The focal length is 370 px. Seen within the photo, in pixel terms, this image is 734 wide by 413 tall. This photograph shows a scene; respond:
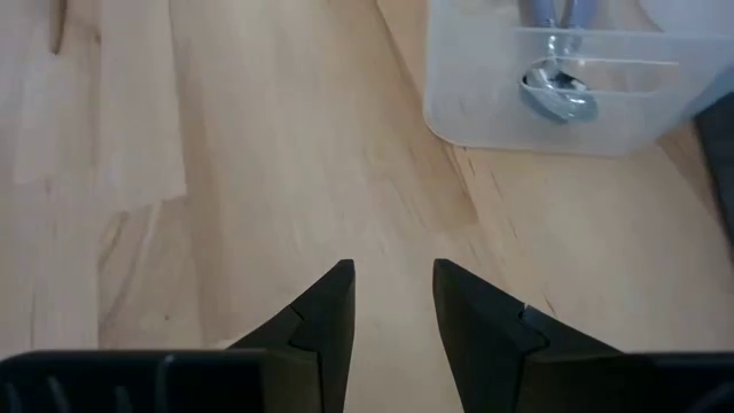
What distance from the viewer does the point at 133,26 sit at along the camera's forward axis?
0.821 ft

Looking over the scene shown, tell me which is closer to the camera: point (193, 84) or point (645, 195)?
point (645, 195)

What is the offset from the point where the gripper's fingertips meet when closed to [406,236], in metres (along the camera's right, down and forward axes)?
(0.010, -0.005, 0.072)

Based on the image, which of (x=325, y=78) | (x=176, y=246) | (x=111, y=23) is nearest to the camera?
(x=176, y=246)

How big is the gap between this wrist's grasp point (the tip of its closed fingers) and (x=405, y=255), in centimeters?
6.9

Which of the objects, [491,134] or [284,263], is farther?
[491,134]

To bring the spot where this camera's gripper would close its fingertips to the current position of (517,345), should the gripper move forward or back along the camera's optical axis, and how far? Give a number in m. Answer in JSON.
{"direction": "back", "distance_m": 0.047}

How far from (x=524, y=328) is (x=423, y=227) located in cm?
11.8

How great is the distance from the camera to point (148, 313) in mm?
169

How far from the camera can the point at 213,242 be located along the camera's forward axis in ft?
0.60

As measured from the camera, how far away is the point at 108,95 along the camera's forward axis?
0.23m

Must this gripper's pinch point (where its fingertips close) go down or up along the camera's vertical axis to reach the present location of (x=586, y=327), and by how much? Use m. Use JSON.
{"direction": "down", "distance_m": 0.034}

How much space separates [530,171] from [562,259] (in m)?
0.05

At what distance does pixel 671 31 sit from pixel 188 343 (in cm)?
33.1

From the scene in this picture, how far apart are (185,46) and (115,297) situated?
0.532 ft

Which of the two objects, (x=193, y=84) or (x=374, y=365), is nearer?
(x=374, y=365)

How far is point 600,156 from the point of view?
19.8cm

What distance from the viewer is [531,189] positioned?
0.19 metres

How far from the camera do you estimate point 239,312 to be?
0.552 feet

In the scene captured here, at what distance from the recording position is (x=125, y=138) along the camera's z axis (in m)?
0.21

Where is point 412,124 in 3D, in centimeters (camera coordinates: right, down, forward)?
(2.7, -4.7, 21.0)

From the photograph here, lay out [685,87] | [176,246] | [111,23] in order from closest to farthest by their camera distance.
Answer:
[685,87] → [176,246] → [111,23]

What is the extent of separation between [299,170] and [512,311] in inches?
5.79

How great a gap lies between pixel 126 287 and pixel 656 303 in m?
0.24

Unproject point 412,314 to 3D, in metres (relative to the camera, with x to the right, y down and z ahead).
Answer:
(0.021, 0.047, 0.166)

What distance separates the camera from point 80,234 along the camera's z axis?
7.35 inches

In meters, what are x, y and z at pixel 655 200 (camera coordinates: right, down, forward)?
(0.147, -0.004, 0.186)
